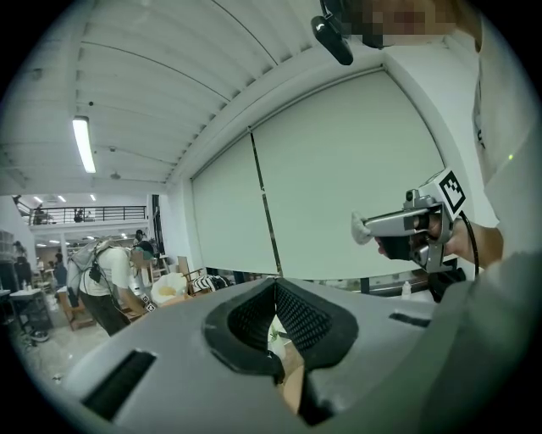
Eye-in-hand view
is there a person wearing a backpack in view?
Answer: Yes, on the left.
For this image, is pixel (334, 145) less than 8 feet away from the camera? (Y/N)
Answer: Y
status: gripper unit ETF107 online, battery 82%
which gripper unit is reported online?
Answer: The unit online is ETF107.
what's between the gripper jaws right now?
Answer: Something green and white shows between the jaws, but I can't tell whether they're gripping it.
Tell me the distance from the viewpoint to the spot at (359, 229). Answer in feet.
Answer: 0.6 feet
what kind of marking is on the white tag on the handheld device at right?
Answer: A black and white square fiducial pattern.
